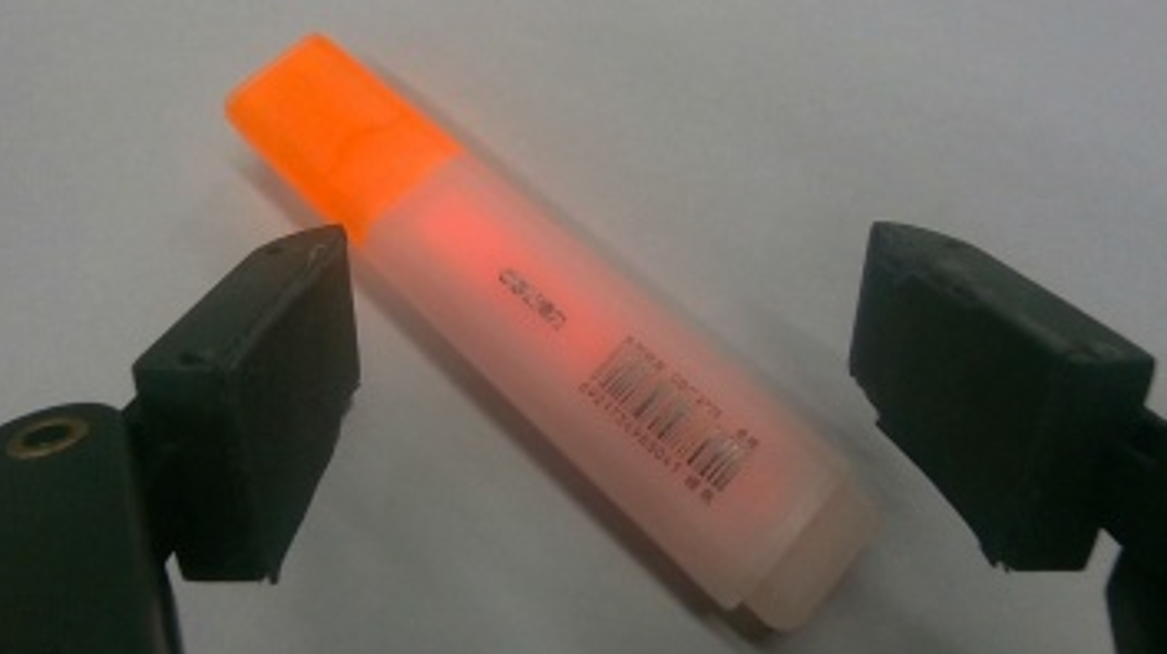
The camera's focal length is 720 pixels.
physical length of the orange highlighter - 12.0 centimeters
the orange highlighter z-depth - 10.3 centimeters
the orange highlighter width, estimated - 2.5 centimeters
